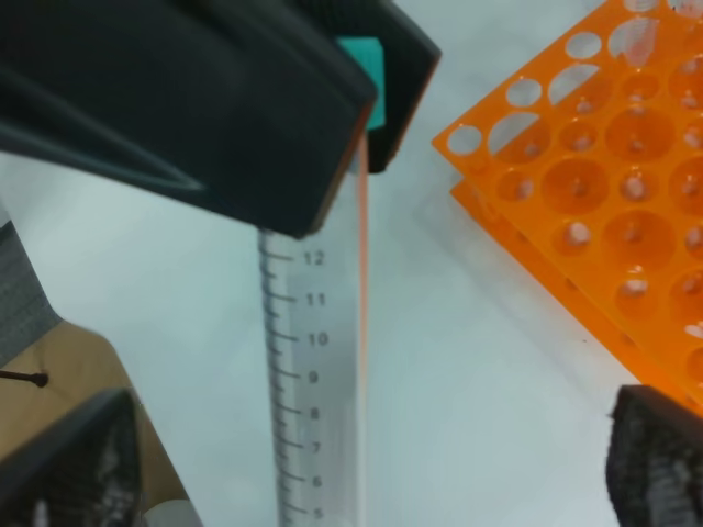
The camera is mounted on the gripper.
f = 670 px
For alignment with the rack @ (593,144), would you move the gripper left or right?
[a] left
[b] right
b
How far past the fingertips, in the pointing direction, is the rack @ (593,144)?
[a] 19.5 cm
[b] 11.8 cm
a
